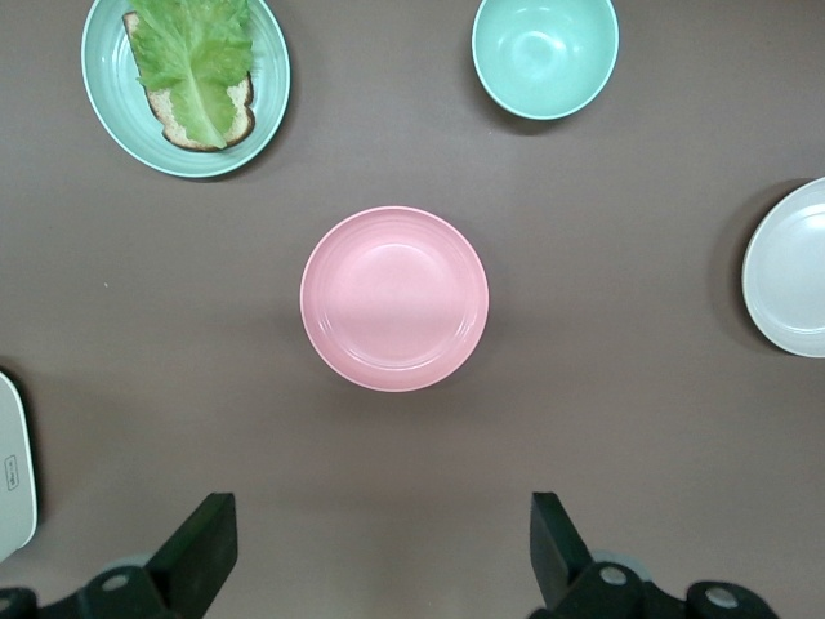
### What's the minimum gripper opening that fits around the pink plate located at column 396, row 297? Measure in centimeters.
20.0

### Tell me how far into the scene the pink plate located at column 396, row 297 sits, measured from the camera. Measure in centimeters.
54.6

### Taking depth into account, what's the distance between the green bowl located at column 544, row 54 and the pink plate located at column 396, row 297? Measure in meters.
0.288

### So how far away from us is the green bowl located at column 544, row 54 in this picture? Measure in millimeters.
495

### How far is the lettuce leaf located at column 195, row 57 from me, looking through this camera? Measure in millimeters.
472

